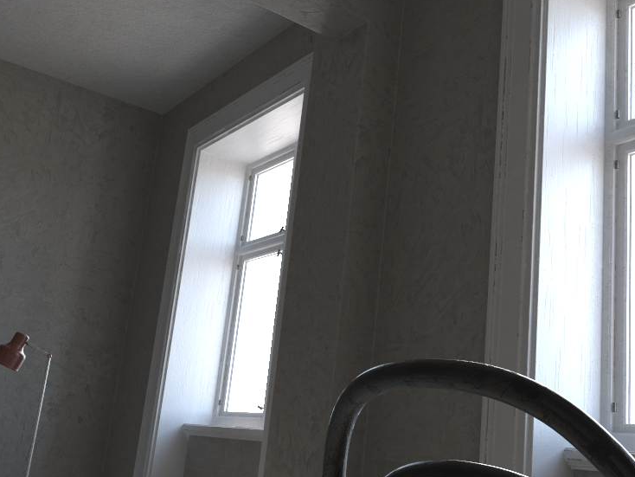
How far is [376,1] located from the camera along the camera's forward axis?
365 centimetres

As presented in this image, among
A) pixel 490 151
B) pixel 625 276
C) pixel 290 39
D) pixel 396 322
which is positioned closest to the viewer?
pixel 625 276

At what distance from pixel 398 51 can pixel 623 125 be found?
118cm

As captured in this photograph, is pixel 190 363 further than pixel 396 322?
Yes

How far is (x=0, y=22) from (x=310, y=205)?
280 centimetres

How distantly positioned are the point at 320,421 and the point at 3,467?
306 cm

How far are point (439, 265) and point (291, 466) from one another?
107 centimetres

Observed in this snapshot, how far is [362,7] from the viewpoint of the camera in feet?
11.8

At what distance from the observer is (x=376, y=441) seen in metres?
3.14

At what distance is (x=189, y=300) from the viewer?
5.24m

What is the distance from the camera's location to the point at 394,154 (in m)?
3.51

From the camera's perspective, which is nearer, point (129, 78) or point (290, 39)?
point (290, 39)

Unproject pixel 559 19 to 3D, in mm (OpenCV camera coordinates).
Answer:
(935, -848, 2921)

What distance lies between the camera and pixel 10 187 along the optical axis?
558 centimetres

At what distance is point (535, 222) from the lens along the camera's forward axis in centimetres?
268

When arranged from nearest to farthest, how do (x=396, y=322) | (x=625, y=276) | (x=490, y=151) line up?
1. (x=625, y=276)
2. (x=490, y=151)
3. (x=396, y=322)

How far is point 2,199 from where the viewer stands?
5533 mm

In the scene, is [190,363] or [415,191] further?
[190,363]

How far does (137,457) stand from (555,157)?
139 inches

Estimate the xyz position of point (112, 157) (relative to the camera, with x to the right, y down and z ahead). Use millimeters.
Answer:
(-1555, -612, 6027)

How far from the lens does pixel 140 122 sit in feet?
20.3

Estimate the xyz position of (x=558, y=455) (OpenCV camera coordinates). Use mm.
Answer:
(818, 738, 2531)

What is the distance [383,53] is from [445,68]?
0.39 m
